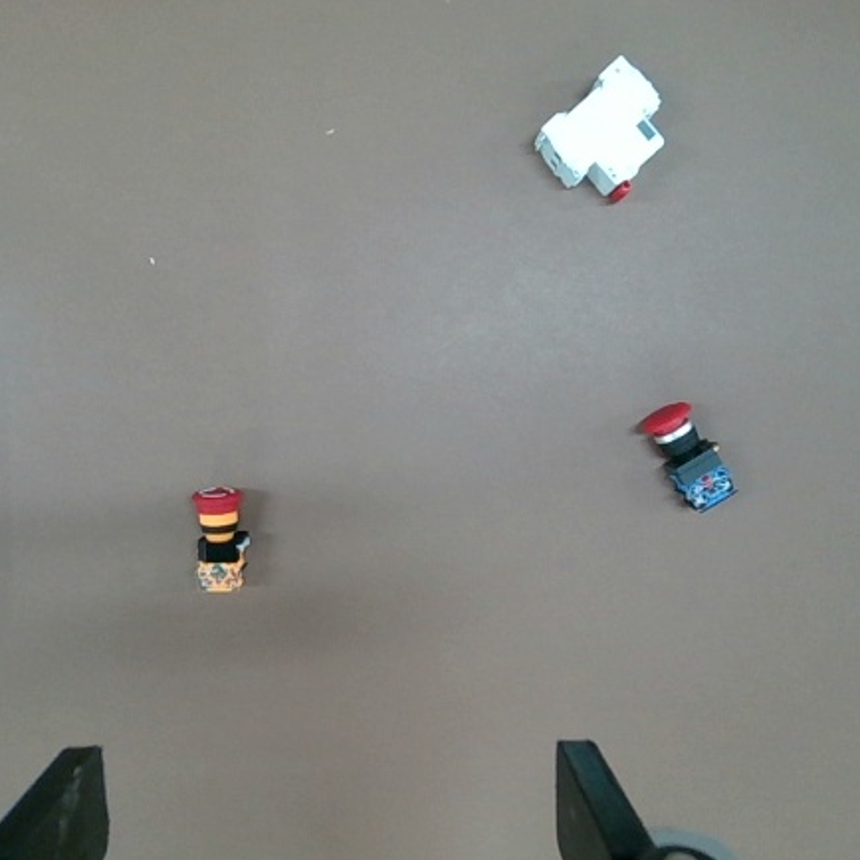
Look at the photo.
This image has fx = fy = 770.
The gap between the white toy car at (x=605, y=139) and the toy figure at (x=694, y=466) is 154 mm.
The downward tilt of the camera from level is 86 deg.
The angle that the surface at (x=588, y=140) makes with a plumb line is 89 deg.
